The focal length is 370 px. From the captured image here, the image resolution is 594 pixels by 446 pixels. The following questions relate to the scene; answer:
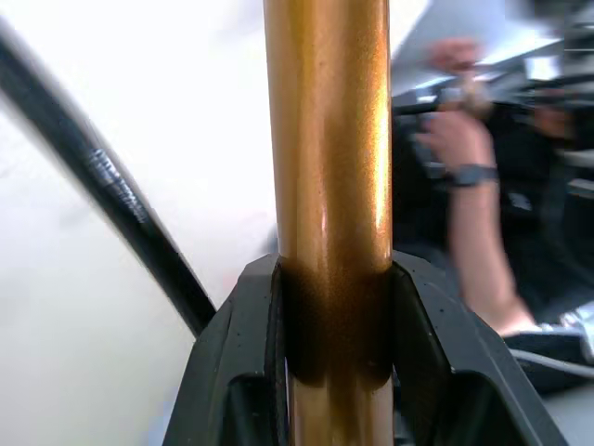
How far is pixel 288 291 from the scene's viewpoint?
0.083 meters

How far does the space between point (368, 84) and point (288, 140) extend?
0.020 metres

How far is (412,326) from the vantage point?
0.228 ft

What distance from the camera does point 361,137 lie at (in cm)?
7.4

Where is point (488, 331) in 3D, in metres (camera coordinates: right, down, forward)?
(0.033, 0.019, 0.064)

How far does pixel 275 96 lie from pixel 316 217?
0.028 m

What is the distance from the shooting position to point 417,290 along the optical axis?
0.233 ft

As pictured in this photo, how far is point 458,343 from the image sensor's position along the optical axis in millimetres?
61

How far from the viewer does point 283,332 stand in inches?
3.24

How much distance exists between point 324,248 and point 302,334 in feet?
0.068

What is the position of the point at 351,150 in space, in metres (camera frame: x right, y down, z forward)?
(0.010, -0.015, 0.073)

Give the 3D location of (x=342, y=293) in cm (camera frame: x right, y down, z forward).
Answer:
(0.9, 1.4, 7.7)

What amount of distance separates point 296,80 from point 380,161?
2.4 cm

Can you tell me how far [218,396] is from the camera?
0.056 m

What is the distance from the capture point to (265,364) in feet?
0.192

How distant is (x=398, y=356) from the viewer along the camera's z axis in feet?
0.262

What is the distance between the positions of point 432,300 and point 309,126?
0.135 ft
